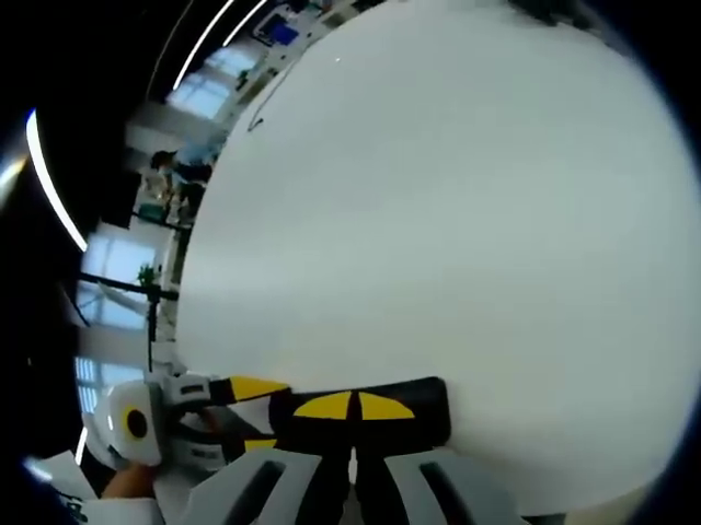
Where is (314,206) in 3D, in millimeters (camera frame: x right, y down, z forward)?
(-37, -74, 218)

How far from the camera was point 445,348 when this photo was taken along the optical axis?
0.117 meters

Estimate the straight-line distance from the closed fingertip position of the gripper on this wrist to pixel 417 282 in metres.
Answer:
0.062

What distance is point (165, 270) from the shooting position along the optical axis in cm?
158.9

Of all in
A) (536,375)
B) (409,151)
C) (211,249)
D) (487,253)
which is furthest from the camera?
(211,249)

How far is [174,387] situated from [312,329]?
0.432 feet

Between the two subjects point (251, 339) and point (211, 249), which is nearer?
point (251, 339)

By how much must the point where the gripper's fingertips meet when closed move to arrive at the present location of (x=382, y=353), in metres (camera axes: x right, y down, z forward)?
(0.008, -0.009, 0.013)

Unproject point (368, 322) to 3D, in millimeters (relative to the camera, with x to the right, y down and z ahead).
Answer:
(11, 27, 153)

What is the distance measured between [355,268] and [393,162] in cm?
9.1

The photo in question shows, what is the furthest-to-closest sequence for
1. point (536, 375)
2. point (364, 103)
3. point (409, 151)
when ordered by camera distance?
point (364, 103) > point (409, 151) > point (536, 375)

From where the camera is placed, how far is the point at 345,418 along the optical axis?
77 mm

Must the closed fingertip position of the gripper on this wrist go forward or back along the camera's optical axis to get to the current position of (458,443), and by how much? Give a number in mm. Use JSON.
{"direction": "back", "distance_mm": 32}

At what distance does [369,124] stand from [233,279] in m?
0.279

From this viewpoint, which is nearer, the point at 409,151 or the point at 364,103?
the point at 409,151

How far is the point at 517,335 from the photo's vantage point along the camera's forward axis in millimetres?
93

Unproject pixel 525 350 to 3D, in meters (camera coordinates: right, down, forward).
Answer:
(0.086, 0.035, 0.088)

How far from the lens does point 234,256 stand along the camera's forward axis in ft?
1.088

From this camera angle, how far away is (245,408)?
0.218 metres

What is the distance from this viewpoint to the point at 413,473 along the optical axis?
0.150 feet

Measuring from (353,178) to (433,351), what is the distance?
0.509 ft

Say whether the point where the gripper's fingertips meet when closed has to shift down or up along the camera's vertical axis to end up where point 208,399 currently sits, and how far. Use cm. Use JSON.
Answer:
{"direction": "down", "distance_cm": 3.5}

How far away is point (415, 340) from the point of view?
0.424 feet

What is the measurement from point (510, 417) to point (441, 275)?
0.091m

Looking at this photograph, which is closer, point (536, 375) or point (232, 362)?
point (536, 375)

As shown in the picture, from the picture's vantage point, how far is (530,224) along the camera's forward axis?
3.78 inches

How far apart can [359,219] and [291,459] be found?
0.162m
